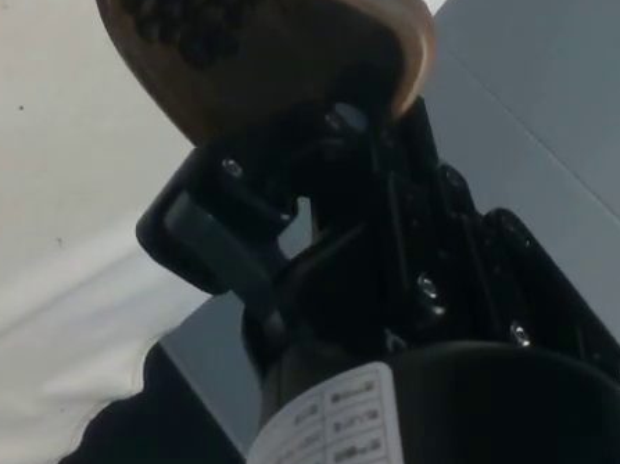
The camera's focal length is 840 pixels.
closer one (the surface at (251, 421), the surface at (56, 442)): The surface at (56, 442)
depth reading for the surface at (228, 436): 60.5 in
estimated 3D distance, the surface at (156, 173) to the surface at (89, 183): 2.4 in
